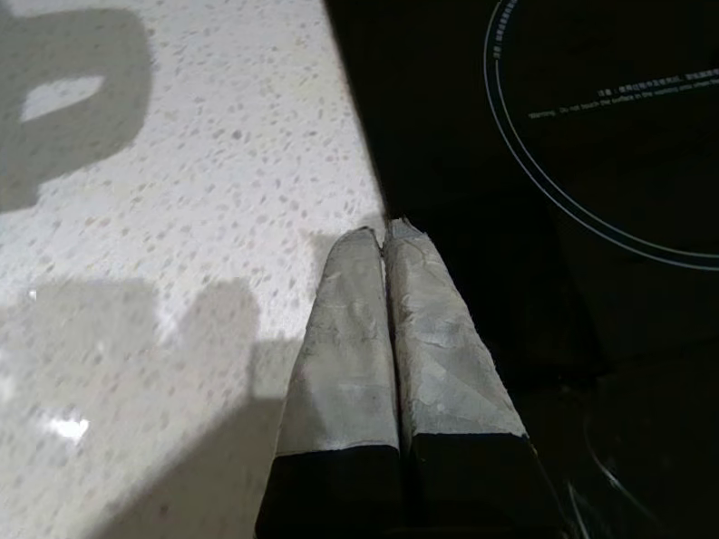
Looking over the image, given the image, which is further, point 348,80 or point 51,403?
point 348,80

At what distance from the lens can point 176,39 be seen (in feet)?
0.924

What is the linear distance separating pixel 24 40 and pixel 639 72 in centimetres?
29.9

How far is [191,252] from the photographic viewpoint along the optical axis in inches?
9.73

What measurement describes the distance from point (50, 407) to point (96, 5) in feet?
0.637

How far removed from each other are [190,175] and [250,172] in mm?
26

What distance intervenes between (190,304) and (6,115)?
0.416ft

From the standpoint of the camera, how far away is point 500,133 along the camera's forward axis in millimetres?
277

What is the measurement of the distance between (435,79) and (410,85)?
0.043 ft

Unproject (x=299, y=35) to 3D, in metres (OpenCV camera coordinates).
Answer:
(-0.029, -0.114, 0.288)

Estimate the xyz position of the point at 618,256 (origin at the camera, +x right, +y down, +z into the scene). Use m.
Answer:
(0.113, -0.005, 0.262)

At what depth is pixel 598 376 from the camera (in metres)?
0.244

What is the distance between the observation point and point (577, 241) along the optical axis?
10.34 inches

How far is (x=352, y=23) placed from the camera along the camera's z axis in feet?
0.950

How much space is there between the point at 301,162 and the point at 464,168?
2.90 inches

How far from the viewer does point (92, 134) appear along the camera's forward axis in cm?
26.1

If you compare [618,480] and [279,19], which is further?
[279,19]

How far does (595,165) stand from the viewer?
0.905 feet

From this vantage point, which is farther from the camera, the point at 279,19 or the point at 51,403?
the point at 279,19

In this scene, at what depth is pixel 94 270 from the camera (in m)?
0.241

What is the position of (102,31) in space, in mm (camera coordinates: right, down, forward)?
(-124, -116, 280)
